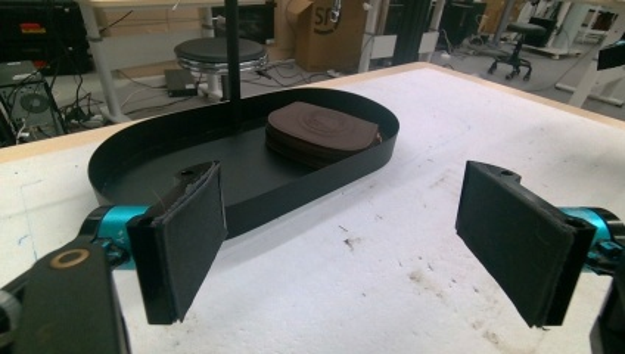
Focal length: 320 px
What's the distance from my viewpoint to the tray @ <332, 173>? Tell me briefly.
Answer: Looks like 10.6 inches.
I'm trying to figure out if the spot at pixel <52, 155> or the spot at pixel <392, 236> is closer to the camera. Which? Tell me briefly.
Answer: The spot at pixel <392, 236>, it seems.
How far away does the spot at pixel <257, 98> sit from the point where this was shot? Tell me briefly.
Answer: Around 14.4 inches.
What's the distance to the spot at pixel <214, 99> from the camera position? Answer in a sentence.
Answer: I'd estimate 79.6 inches.
